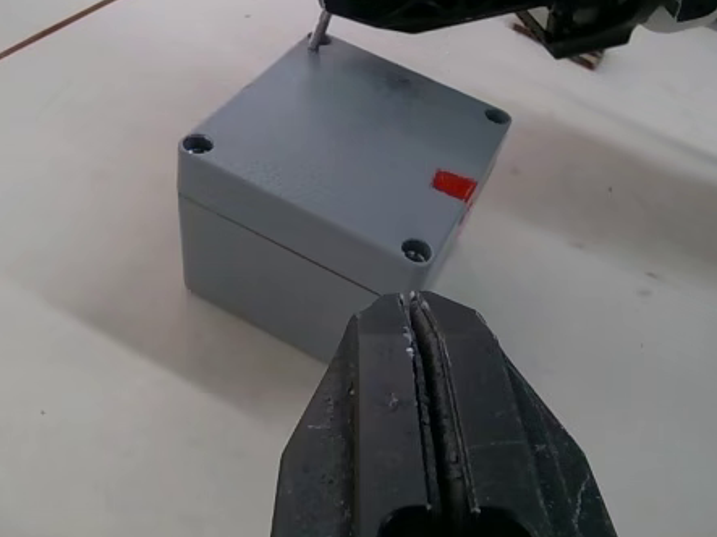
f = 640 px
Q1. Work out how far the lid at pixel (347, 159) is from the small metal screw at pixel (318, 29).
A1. 53 millimeters.

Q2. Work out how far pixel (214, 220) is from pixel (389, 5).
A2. 82 millimeters.

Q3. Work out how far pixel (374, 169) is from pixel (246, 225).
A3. 37 millimeters.

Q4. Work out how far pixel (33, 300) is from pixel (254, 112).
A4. 88 millimeters.

